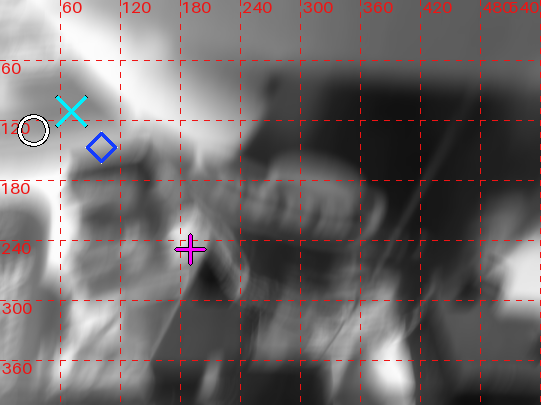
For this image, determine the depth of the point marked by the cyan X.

About 0.356 metres.

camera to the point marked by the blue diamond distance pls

About 0.344 metres.

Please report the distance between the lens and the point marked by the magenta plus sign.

About 0.602 metres.

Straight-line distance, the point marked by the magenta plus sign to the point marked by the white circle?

About 0.312 metres.

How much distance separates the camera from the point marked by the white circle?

About 0.333 metres.

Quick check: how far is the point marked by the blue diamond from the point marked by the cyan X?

About 0.049 metres.

